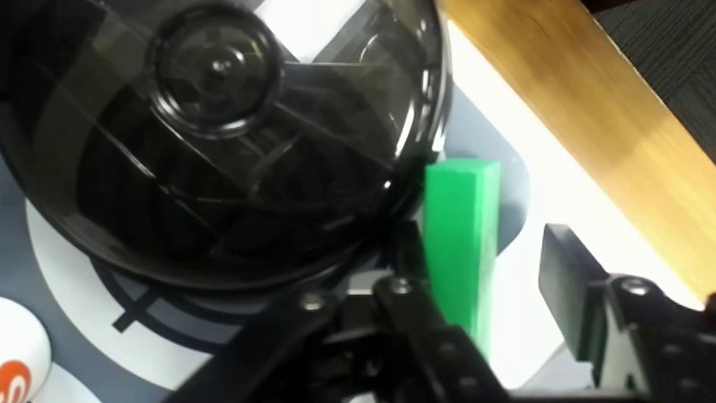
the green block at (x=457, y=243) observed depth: 14.7 centimetres
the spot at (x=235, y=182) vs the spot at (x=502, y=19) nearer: the spot at (x=235, y=182)
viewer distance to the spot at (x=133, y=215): 15.6 centimetres
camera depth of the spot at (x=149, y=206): 15.6 centimetres
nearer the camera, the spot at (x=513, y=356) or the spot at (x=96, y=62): the spot at (x=96, y=62)
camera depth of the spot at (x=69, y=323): 17.3 centimetres
